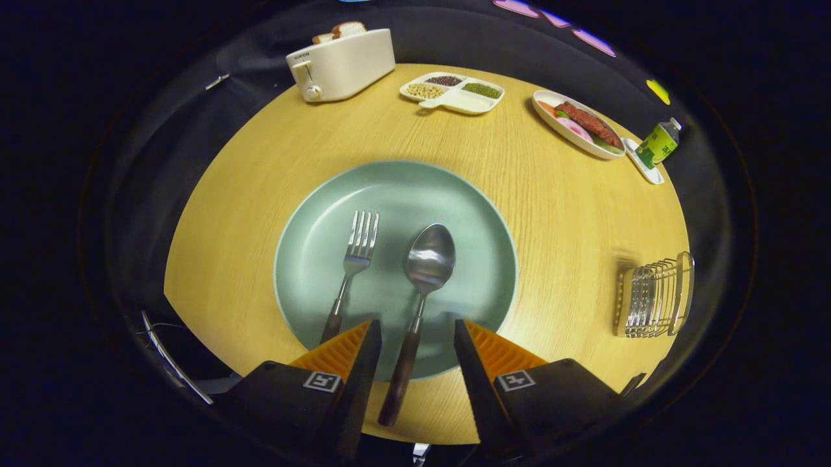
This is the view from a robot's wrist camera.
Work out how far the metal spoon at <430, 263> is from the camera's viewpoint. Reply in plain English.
I'd estimate 16.3 centimetres.
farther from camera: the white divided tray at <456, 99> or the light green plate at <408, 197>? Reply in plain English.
The white divided tray lies farther out.
